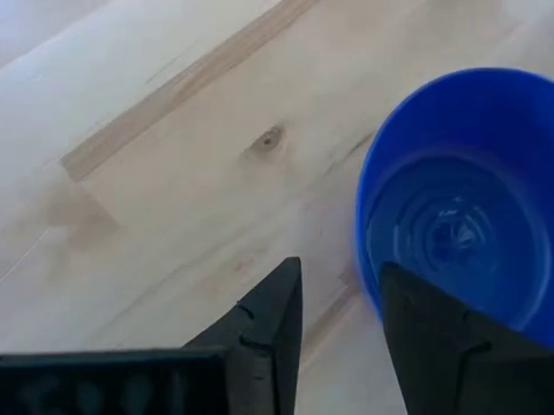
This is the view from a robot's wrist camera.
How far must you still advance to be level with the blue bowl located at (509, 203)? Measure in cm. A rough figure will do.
Looks like 7 centimeters.
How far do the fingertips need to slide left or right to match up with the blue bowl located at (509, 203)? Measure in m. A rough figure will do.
Probably 0.08 meters to the right.
